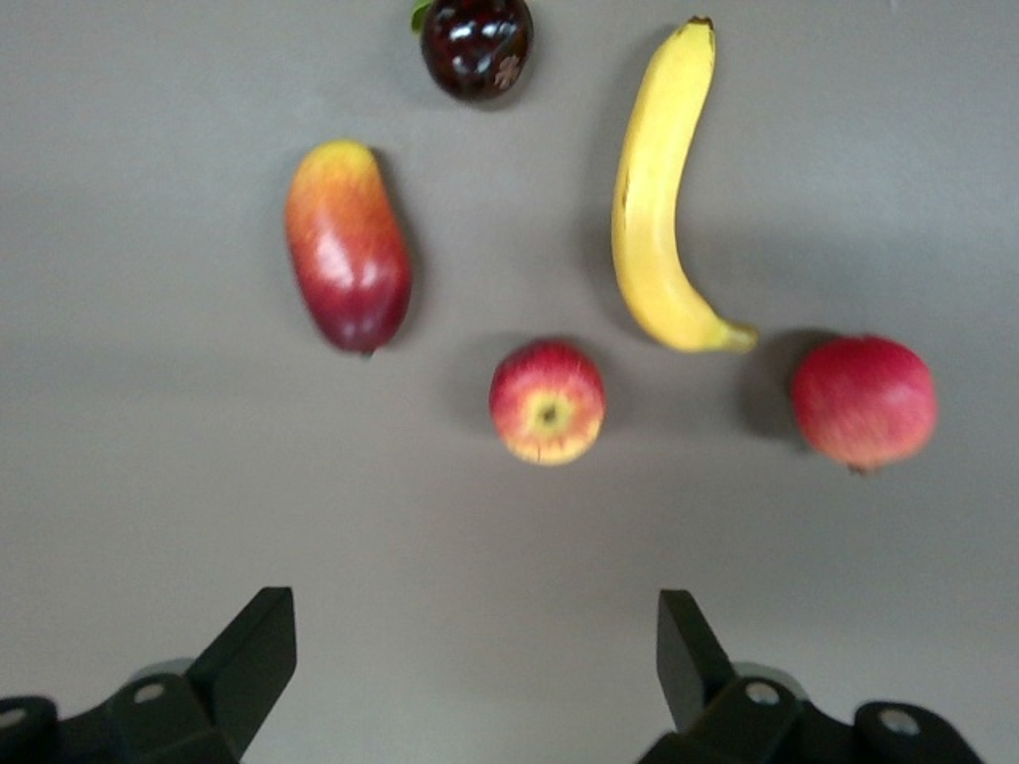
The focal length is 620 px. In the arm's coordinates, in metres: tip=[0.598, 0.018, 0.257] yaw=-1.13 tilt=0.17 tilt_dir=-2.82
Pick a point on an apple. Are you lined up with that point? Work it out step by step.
Apple: at (546, 401)
Spot straight below the gripper: (503, 409)
Gap right in the image ≈ 0.025 m
Gap up in the image ≈ 0.005 m
Image right, in the arm's axes = (cos(yaw), sin(yaw)) = (cos(-1.13), sin(-1.13)) = (0.427, -0.904)
Image up, in the arm's axes = (-sin(yaw), cos(yaw)) = (0.904, 0.427)
Move = gap right × image right + gap up × image up = 0.025 × (0.427, -0.904) + 0.005 × (0.904, 0.427) = (0.015, -0.020) m
Target = tip + move = (0.598, 0.018) + (0.015, -0.020) = (0.613, -0.002) m
Distance to move = √(0.015² + (-0.020)²) = 0.025 m
Lined up (within 0.02 m)? 0.025 ≥ 0.02, so no
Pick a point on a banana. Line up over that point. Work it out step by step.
Banana: at (659, 199)
Spot straight below the gripper: (503, 409)
Gap right in the image ≈ 0.090 m
Gap up in the image ≈ 0.115 m
Image right, in the arm's axes = (cos(yaw), sin(yaw)) = (cos(-1.13), sin(-1.13)) = (0.427, -0.904)
Image up, in the arm's axes = (-sin(yaw), cos(yaw)) = (0.904, 0.427)
Move = gap right × image right + gap up × image up = 0.090 × (0.427, -0.904) + 0.115 × (0.904, 0.427) = (0.142, -0.032) m
Target = tip + move = (0.598, 0.018) + (0.142, -0.032) = (0.740, -0.014) m
Distance to move = √(0.142² + (-0.032)²) = 0.146 m
Lined up already (within 0.02 m)? 0.146 ≥ 0.02, so no
